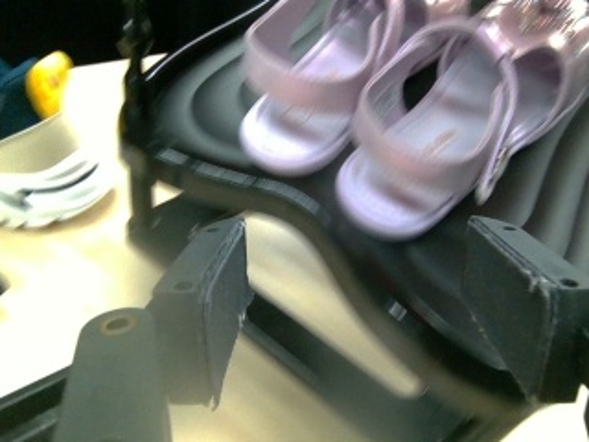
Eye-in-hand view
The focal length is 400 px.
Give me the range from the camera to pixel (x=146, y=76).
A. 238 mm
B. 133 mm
A

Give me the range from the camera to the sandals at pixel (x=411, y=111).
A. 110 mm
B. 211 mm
B

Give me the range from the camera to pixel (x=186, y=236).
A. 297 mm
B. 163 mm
A

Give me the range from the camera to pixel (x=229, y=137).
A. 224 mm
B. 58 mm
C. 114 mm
A

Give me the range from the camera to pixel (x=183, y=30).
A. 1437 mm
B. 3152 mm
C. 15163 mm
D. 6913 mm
A

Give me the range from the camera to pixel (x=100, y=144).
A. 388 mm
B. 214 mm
A

